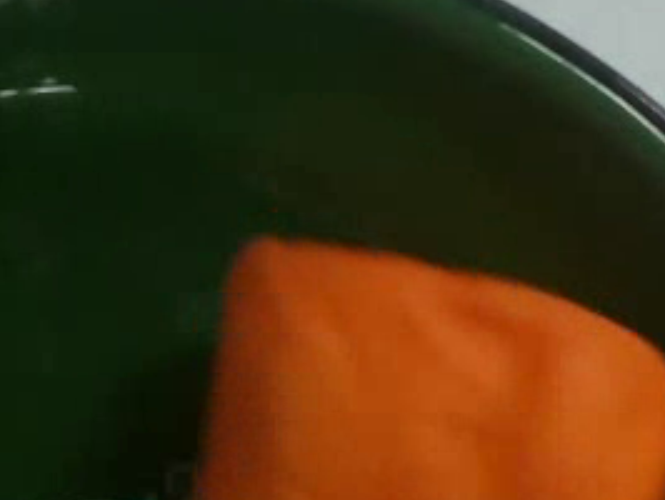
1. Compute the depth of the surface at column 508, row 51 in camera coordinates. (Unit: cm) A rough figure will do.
about 21 centimeters
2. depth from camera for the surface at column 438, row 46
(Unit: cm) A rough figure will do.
about 21 centimeters
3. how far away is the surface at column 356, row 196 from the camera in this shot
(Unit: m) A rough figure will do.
about 0.23 meters
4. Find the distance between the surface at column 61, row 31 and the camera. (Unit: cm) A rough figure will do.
about 21 centimeters
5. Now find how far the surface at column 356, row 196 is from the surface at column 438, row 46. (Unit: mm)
about 27 millimeters
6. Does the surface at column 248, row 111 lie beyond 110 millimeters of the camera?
yes
